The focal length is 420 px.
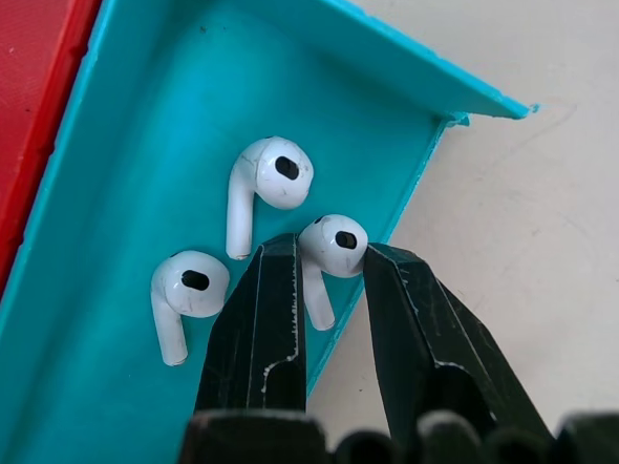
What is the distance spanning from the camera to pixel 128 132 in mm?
94

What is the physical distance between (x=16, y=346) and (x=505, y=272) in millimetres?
123

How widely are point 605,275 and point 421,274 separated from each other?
87mm

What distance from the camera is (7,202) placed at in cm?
6.7

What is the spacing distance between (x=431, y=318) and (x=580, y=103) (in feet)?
0.281

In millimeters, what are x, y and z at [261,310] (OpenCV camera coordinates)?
(-8, 13, 68)

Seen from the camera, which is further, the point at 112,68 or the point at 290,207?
the point at 290,207

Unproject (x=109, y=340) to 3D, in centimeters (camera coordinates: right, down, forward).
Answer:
(-5.2, 2.8, 10.7)

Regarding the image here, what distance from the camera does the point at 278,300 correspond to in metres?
0.069

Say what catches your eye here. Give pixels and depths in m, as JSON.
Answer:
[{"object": "earbuds", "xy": [328, 252], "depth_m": 0.093}]

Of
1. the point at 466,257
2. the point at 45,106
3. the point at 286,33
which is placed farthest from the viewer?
the point at 466,257

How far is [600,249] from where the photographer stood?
12.6 cm

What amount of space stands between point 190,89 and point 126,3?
3.0cm

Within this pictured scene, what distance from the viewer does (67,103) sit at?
2.59 inches

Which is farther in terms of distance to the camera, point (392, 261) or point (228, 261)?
point (228, 261)

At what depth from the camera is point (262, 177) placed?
95mm

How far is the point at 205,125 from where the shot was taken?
98 mm

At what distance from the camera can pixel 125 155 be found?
0.314ft
